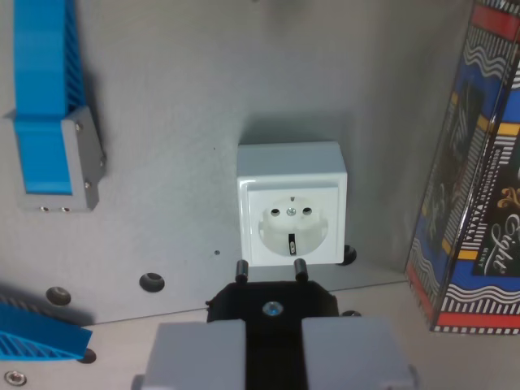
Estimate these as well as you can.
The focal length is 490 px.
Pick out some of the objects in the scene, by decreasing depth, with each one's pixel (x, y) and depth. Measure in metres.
1. blue plastic part: [24, 335], 0.339 m
2. colorful cardboard box: [463, 269], 0.282 m
3. white power socket: [292, 197], 0.276 m
4. blue plastic part: [49, 84], 0.260 m

